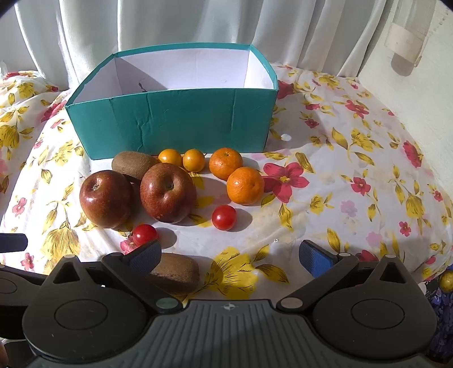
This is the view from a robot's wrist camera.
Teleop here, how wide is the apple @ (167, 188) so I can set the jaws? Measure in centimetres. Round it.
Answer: 7 centimetres.
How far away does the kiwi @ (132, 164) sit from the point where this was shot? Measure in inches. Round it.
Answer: 10 inches.
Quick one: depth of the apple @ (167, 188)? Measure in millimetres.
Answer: 218 millimetres.
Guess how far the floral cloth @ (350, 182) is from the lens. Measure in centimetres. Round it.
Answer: 31 centimetres.
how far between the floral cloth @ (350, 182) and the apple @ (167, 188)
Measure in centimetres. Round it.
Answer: 28 centimetres.
